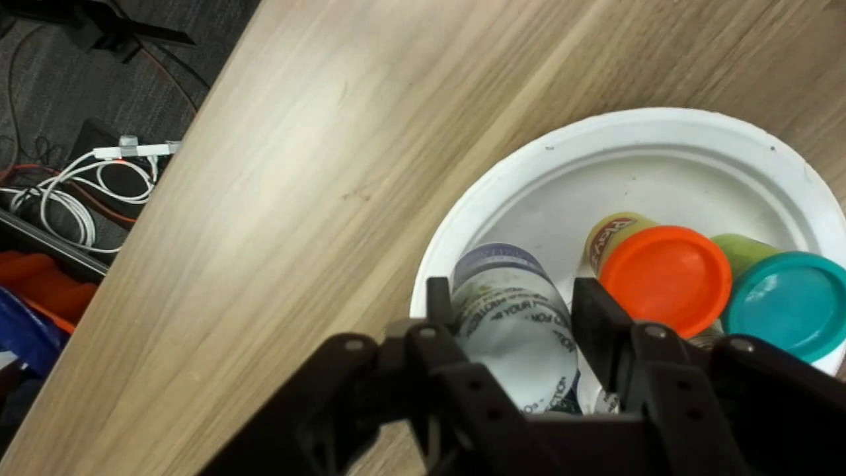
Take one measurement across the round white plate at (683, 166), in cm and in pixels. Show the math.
True size ≈ 17.2 cm
Opposite edges: (438, 228), (818, 176)
Apparent size = sqrt((818 - 438)^2 + (228 - 176)^2) = 384 px
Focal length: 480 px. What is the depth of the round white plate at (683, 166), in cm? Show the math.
Depth = focal length * true size / apparent size = 480 * 17.2 / 384 = 21.5 cm
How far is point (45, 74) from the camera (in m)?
1.308
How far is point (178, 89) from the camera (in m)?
1.292
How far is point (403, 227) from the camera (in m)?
0.256
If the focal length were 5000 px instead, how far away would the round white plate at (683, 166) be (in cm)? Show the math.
Depth = focal length * true size / apparent size = 5000 * 17.2 / 384 = 224.0 cm
